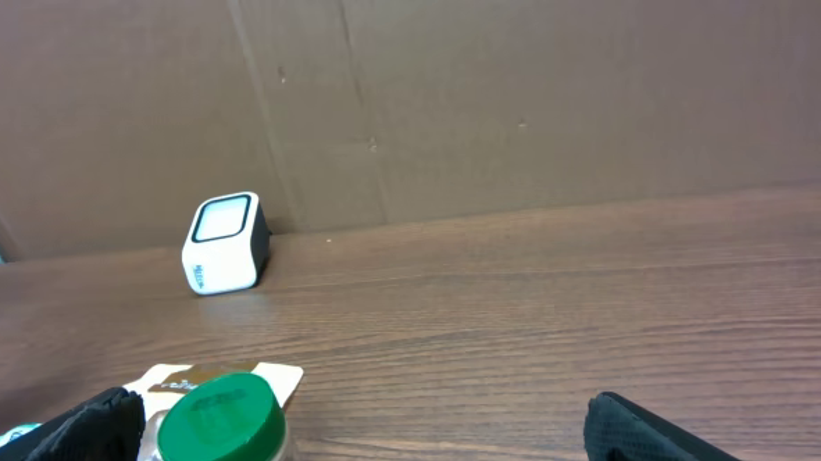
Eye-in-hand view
From what the wrist cam shows, up or down to be dead-on the green lid @ (x=220, y=436)? -> down
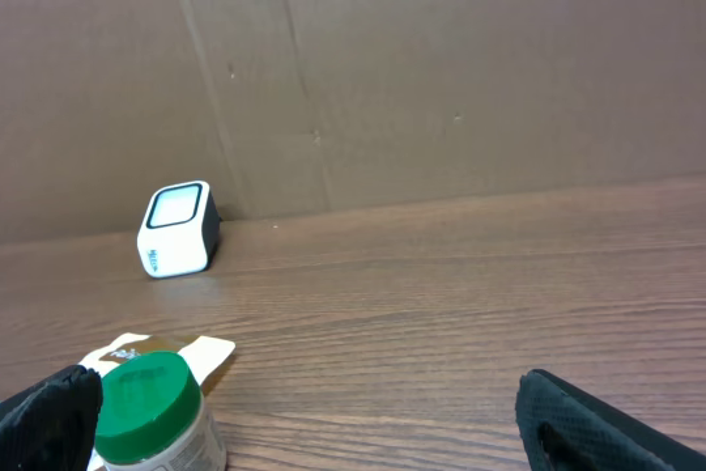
From what the wrist cam shows, up or down to be dead-on the jar @ (x=156, y=427)? -> down
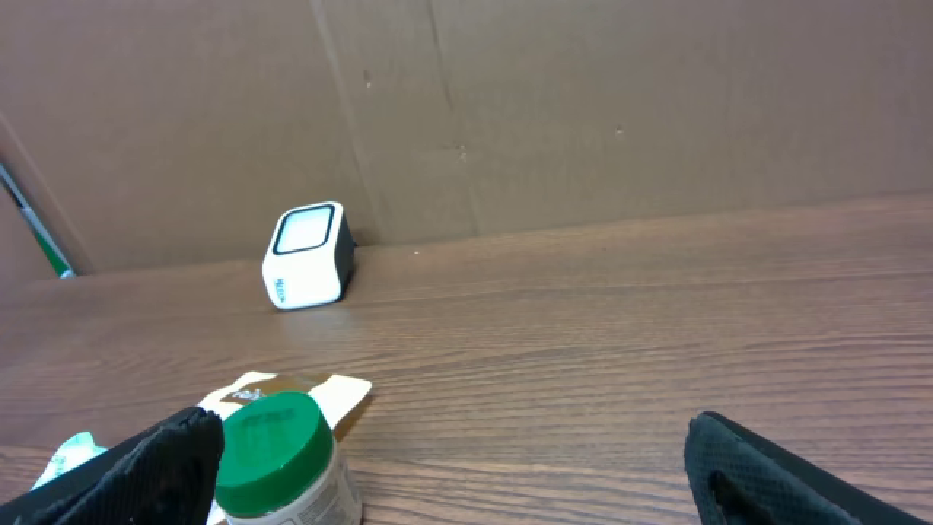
From what the wrist cam shows, up or down to be dead-on the jar @ (x=286, y=486)? -> down
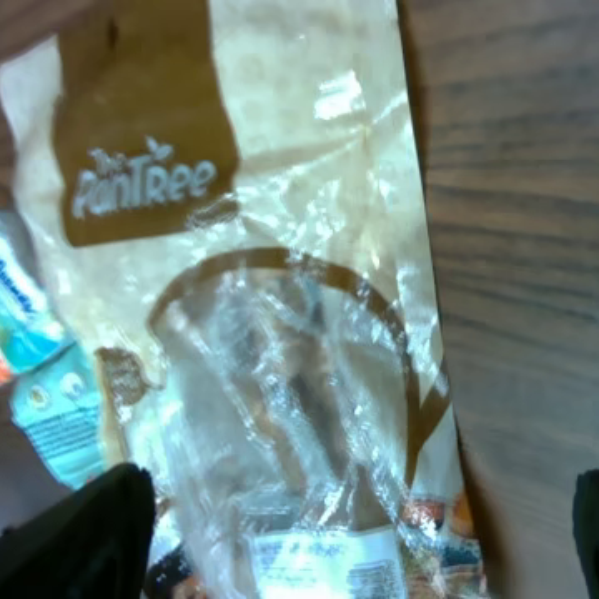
From what the wrist cam shows, up or down to be dead-on the barcode label @ (x=310, y=564)? -> down
